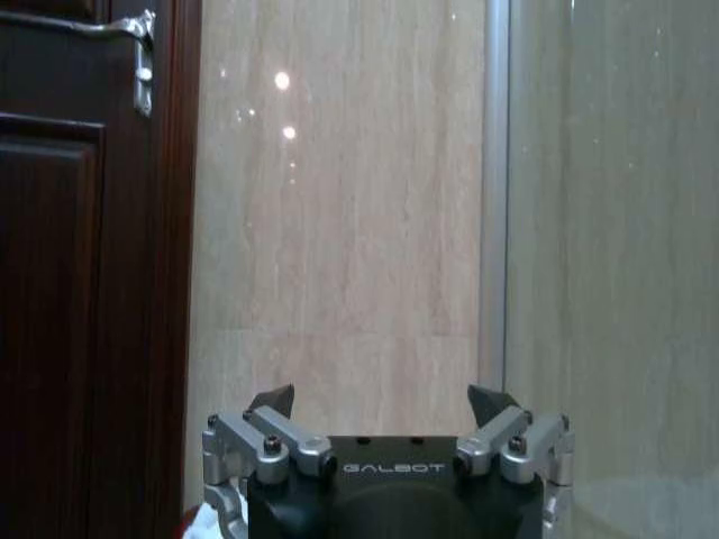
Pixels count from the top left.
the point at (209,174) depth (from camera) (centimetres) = 60
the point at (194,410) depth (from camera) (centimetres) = 58
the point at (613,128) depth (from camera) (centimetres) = 43
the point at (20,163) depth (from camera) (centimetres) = 63
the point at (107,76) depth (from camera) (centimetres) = 66
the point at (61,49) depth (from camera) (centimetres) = 65
